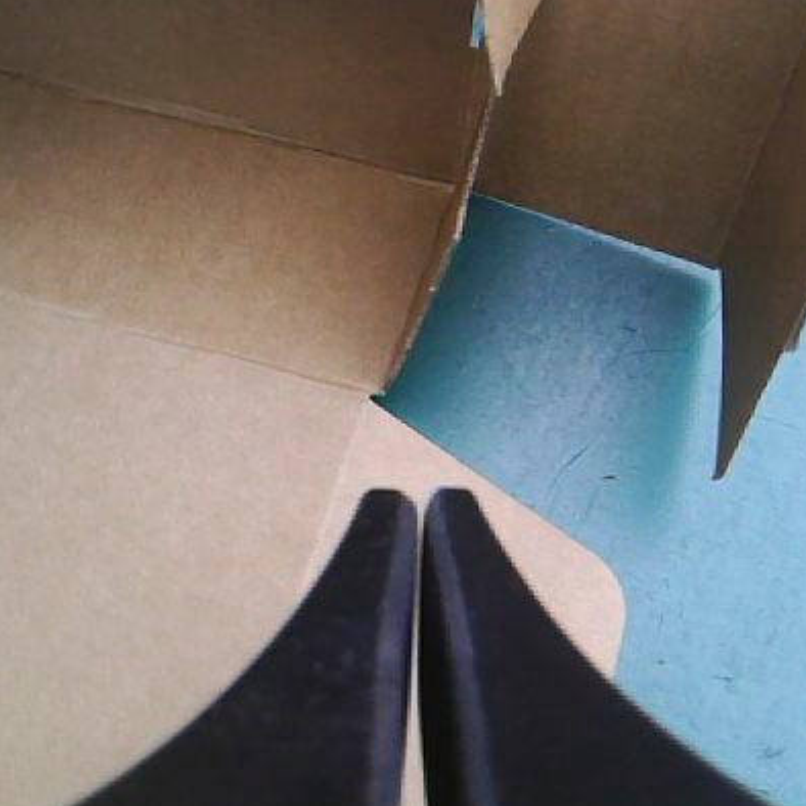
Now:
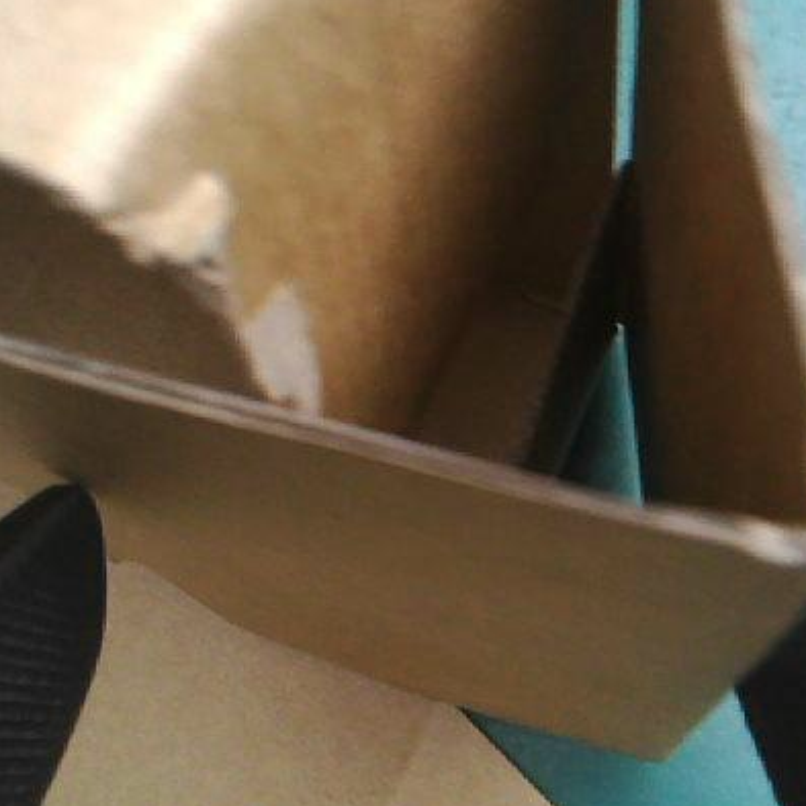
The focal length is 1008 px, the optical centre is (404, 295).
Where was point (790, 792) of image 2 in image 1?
on the gripper
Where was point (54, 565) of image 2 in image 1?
on the gripper
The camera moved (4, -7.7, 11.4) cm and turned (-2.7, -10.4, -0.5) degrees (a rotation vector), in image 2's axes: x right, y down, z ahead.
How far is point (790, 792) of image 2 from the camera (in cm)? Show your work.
In image 1: it moves with the camera, so can't triangulate
Depth by eye ≈ 10.6 cm
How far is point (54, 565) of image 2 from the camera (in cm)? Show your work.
In image 1: it moves with the camera, so can't triangulate
Depth by eye ≈ 10.6 cm
